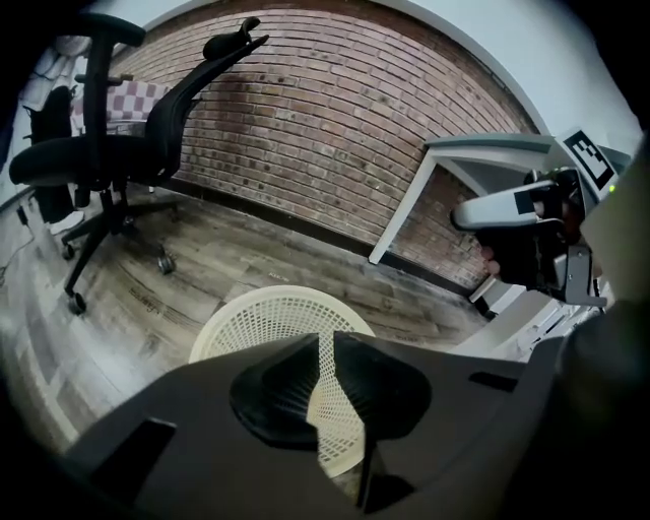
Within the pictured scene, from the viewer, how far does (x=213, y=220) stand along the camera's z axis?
0.743 metres

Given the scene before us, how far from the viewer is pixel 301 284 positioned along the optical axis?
2.066ft

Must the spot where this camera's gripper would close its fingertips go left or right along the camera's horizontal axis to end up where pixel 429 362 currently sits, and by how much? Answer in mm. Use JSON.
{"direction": "right", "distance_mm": 33}

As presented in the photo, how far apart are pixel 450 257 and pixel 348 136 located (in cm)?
103.1

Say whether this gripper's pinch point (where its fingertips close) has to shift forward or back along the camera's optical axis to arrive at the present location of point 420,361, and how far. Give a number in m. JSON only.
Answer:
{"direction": "back", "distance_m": 0.060}

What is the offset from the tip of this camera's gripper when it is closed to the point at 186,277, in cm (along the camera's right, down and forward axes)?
(-51.4, 1.8, 33.6)

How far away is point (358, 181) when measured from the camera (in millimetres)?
756

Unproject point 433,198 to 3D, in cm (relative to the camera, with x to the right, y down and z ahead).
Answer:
(61.4, -34.2, 74.6)

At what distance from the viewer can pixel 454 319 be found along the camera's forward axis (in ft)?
2.629

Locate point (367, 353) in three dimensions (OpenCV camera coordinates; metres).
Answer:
(0.022, 0.050, 0.071)

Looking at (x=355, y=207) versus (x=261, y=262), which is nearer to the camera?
(x=261, y=262)

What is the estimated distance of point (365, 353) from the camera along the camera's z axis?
0.072 metres

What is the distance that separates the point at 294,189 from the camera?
81.3cm

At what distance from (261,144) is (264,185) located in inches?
8.94

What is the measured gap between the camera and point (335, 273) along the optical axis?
2.507 feet

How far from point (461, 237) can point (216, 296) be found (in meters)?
1.374

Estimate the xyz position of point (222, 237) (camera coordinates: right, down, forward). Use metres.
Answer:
(-0.506, -0.104, 0.676)

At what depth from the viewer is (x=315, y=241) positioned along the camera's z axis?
3.071ft

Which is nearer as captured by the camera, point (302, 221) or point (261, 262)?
point (261, 262)

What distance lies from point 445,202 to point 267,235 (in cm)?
104.2

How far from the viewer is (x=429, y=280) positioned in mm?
1046

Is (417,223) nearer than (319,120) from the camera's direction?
No

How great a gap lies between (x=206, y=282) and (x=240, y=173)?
2.200ft

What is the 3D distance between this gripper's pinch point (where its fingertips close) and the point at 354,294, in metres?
0.612

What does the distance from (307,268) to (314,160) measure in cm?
55.4
